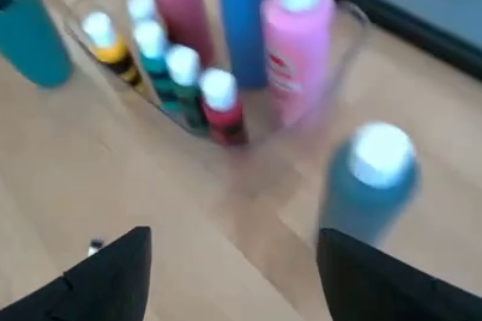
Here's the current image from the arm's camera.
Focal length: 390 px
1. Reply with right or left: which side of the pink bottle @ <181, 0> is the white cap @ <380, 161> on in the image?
right
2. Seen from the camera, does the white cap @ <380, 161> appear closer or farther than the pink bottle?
closer
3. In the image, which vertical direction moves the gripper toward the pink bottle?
up
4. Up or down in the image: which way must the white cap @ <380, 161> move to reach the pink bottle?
up
